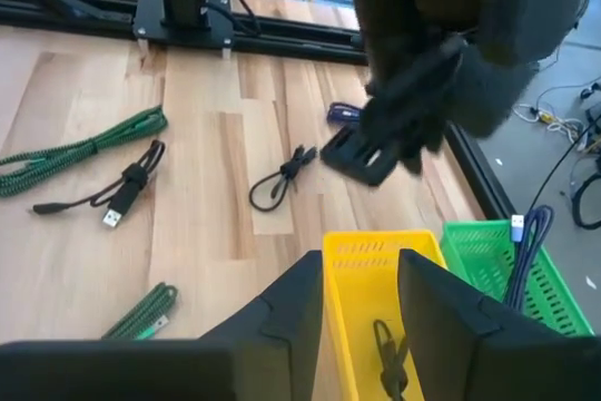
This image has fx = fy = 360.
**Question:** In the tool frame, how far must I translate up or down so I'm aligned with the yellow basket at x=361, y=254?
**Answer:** Down by 4.4 inches.

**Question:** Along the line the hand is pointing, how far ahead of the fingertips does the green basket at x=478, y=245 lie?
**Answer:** 10.3 inches.

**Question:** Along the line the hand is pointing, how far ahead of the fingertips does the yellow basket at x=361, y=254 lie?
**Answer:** 8.2 inches.

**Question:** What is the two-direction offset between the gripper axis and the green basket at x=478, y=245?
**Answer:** Right by 6.0 inches, down by 5.1 inches.

